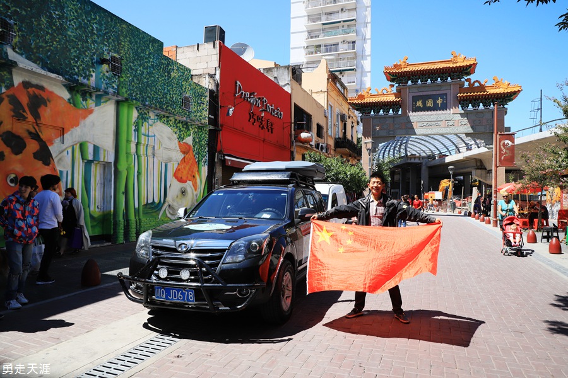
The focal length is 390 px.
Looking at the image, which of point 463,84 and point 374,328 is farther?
point 463,84

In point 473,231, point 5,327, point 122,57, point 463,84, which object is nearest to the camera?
point 5,327

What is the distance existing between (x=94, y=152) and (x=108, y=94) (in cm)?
168

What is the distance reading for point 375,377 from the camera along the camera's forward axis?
3525 millimetres

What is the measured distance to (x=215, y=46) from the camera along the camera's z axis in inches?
677

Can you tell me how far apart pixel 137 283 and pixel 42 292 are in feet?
9.29

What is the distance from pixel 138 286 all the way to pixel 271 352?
1.67 metres

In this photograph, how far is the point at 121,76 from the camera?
38.0 ft

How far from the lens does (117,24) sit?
37.5 ft

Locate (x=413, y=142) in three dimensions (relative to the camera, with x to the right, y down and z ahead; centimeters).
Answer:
(1639, -589, 4994)

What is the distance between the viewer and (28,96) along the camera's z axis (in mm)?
8789

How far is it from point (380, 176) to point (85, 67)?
8824mm

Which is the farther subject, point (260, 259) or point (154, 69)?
point (154, 69)

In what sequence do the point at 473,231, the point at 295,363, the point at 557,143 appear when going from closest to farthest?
the point at 295,363
the point at 473,231
the point at 557,143

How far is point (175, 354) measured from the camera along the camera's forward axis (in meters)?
3.97

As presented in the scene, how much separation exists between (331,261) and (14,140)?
755cm

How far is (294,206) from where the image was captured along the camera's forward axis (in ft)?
18.9

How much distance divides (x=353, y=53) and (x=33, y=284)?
75609mm

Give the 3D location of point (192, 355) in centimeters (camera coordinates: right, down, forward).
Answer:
(-92, 167, 396)

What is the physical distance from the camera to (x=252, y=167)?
352 inches

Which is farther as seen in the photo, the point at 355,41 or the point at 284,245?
the point at 355,41

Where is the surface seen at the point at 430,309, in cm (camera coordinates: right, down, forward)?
(213, 175, 574)

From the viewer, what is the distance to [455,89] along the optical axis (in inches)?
1163
